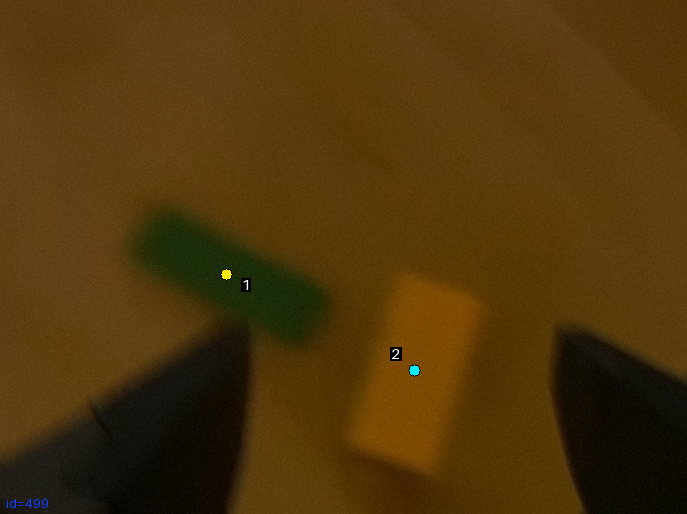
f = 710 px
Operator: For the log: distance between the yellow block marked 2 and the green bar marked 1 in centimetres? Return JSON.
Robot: {"result_cm": 8.7}
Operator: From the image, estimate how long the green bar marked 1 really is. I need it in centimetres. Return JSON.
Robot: {"result_cm": 8.6}
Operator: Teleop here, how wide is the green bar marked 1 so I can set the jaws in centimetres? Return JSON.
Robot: {"result_cm": 2.6}
